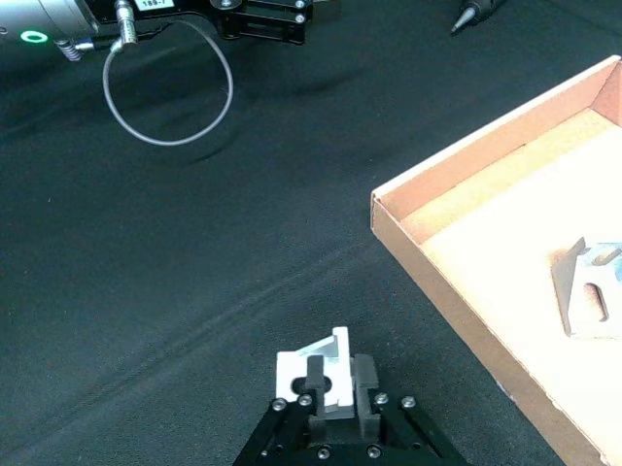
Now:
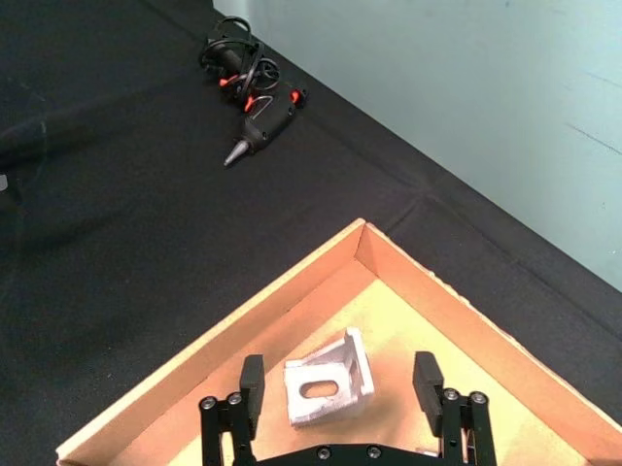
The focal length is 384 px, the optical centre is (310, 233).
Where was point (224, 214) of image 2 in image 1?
[454, 71]
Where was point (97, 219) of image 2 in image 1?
[346, 72]
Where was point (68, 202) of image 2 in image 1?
[321, 60]
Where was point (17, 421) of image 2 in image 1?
[314, 196]
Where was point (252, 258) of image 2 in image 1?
[484, 105]
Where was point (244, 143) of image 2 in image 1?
[472, 9]
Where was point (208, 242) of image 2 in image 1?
[442, 91]
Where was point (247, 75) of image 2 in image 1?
out of view
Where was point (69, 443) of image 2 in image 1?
[382, 186]
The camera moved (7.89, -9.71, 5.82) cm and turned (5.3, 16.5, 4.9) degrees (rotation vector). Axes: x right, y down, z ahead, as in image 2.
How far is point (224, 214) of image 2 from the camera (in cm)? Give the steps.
In image 1: (454, 71)
Lens distortion: small
Corrected for the turn = (454, 71) rotated by (-5.3, -16.5, -4.9) degrees = (323, 113)
Parallax in y = 113 - 214 = -101 px
Pixels from centre = 113 - 233 = -120 px
Depth = (focal length * move down - pixels from centre * move ahead) / parallax = (384 * (-9.71) - (-120) * 5.82) / (-101) = (-3728.64 - (-698.4)) / (-101) = -3030.24 / (-101) = 30.0 cm
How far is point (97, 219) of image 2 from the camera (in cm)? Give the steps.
In image 1: (346, 72)
Lens distortion: small
Corrected for the turn = (346, 72) rotated by (-5.3, -16.5, -4.9) degrees = (223, 112)
Parallax in x = 223 - 97 = 126 px
Pixels from centre = 223 - 310 = -87 px
Depth = (focal length * move right - pixels from centre * move ahead) / parallax = (384 * 7.89 - (-87) * 5.82) / 126 = (3029.76 - (-506.34)) / 126 = 3536.1 / 126 = 28.1 cm
